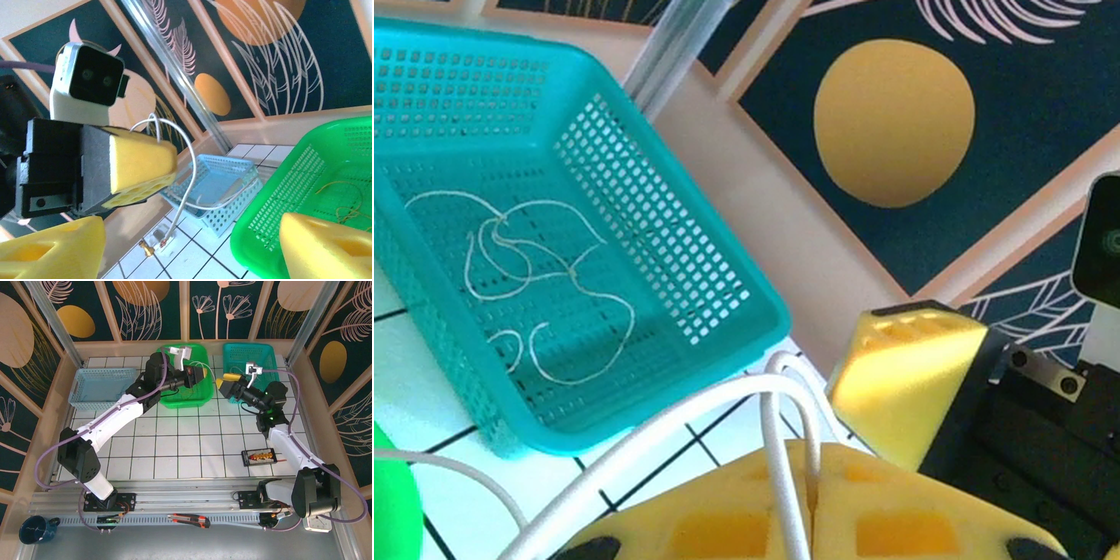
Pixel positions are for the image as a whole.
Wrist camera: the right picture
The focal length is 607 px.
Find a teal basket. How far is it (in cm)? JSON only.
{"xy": [659, 204], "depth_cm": 56.5}
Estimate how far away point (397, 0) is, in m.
0.459
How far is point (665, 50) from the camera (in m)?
0.721
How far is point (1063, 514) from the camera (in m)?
0.178
